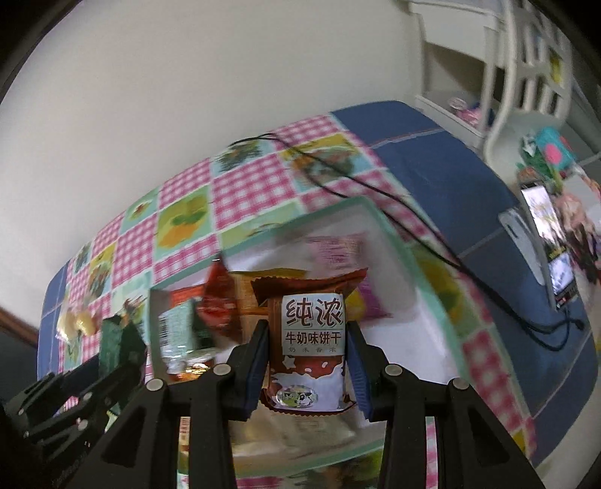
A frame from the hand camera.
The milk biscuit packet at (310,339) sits 4.3 in from the camera.
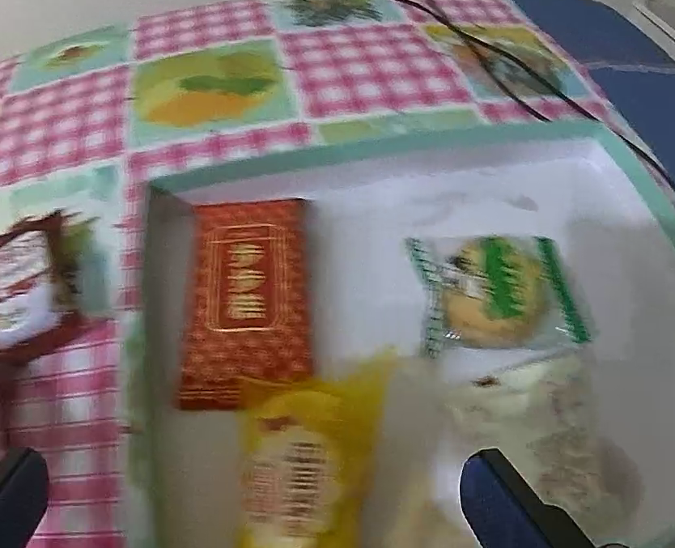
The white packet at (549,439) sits 7.1 in from the camera.
